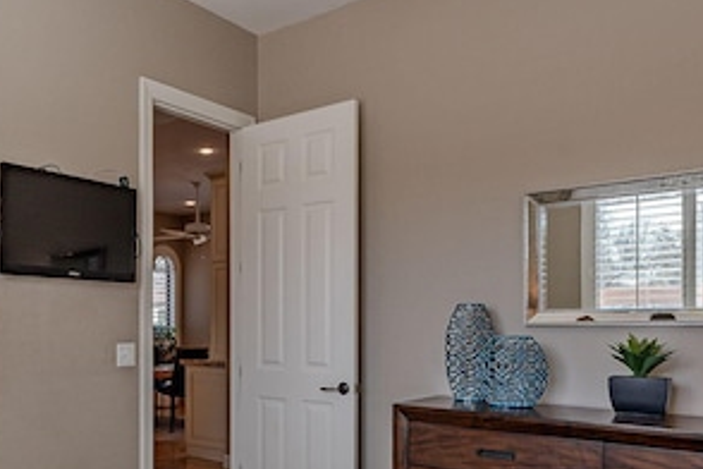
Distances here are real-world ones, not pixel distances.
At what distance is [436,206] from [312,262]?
672 millimetres

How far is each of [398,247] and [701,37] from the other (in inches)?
57.9

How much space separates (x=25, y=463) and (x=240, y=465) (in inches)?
55.4

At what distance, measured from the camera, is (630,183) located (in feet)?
10.7

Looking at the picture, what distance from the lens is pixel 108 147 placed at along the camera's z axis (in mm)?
3261

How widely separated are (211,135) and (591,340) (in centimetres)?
406

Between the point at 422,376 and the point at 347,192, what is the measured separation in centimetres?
100

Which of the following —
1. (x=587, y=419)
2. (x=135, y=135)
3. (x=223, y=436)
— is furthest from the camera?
(x=223, y=436)

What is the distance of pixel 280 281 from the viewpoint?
3840 mm

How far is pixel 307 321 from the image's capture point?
370cm

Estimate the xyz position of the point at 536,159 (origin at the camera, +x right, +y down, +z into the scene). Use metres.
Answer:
(0.79, -0.32, 3.50)

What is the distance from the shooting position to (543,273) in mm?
3404

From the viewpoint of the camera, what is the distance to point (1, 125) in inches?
109

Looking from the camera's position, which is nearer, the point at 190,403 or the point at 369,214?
the point at 369,214

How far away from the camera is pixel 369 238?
3867 millimetres

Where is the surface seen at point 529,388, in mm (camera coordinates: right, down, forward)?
(722, 665, 3119)

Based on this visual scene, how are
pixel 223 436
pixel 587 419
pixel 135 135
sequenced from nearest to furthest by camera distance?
pixel 587 419
pixel 135 135
pixel 223 436

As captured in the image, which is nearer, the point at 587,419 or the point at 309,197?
the point at 587,419

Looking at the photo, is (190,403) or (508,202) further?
(190,403)

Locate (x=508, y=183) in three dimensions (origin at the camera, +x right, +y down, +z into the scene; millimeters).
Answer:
(684, -217, 3542)

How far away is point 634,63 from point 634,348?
118cm

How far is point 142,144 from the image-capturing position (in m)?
3.44

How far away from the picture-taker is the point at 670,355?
3.11 m
